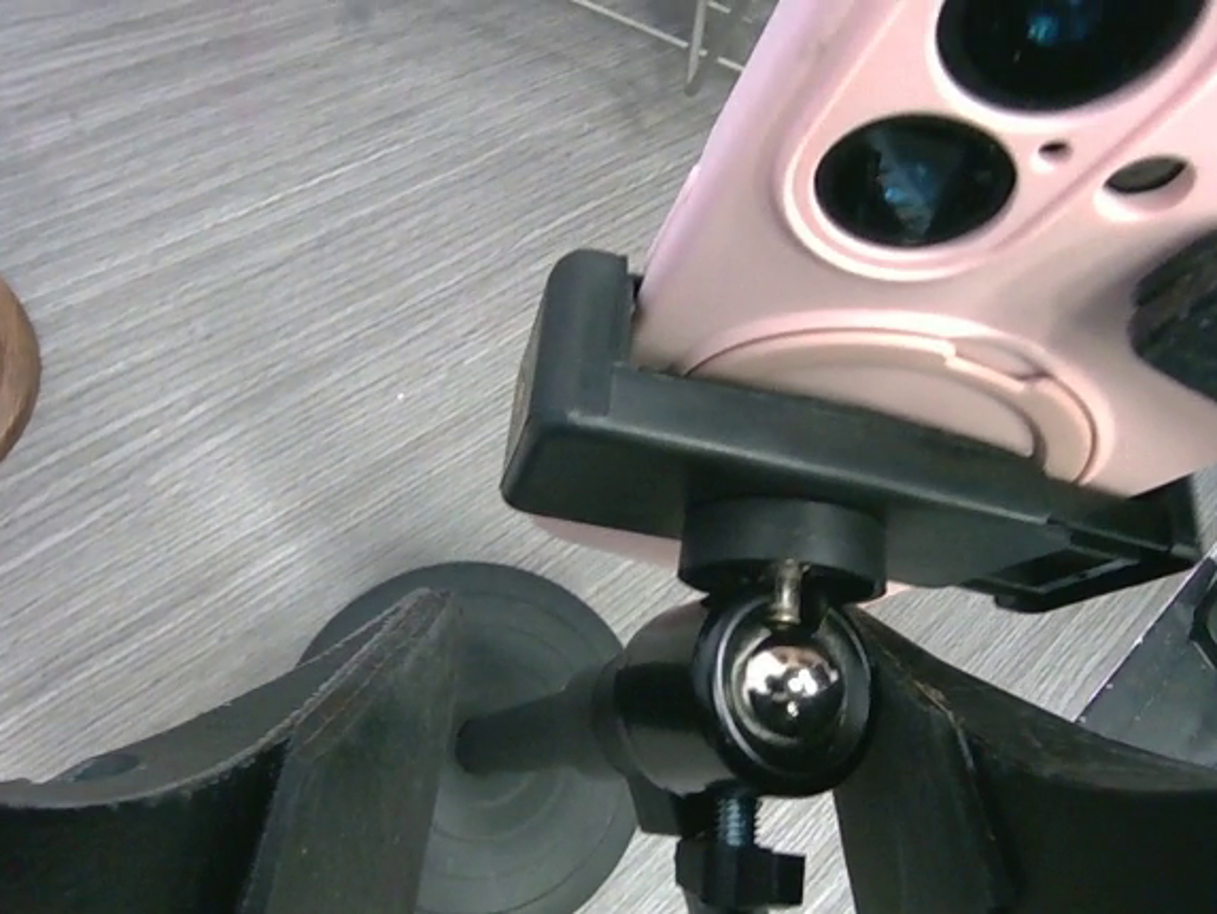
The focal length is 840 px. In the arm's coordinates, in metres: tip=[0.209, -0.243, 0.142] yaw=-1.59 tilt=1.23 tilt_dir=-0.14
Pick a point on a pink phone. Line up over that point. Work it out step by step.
Pink phone: at (935, 190)
Where the gripper would land: (633, 616)
Error right in the image ≈ -0.004 m
Error up in the image ≈ 0.019 m
Image right, in the arm's axes = (cos(yaw), sin(yaw)) = (cos(-1.59), sin(-1.59)) = (-0.019, -1.000)
Image up, in the arm's axes = (-sin(yaw), cos(yaw)) = (1.000, -0.019)
Move = error right × image right + error up × image up = -0.004 × (-0.019, -1.000) + 0.019 × (1.000, -0.019) = (0.019, 0.004) m
New position = tip + move = (0.209, -0.243) + (0.019, 0.004) = (0.228, -0.239) m
Length of the move = √(0.019² + 0.004²) = 0.019 m
Lined up to begin with (within 0.02 m)? 0.019 < 0.02, so yes
